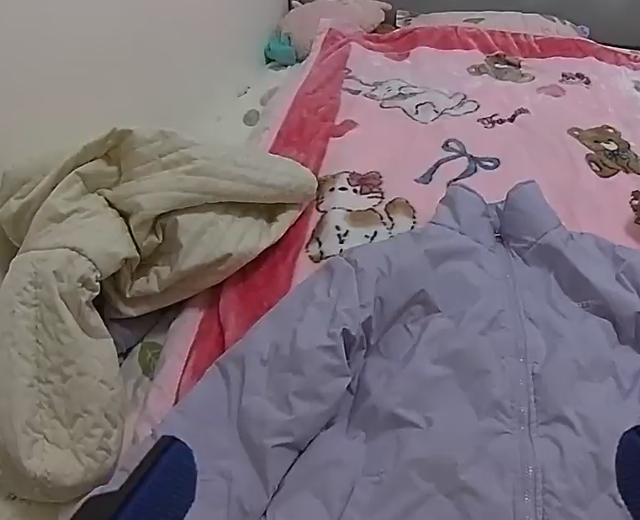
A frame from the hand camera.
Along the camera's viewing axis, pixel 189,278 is 69.6 cm out.
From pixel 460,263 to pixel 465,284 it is 3.8 cm.
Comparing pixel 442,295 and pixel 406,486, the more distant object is pixel 442,295.
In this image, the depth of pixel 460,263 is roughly 66.0 cm.
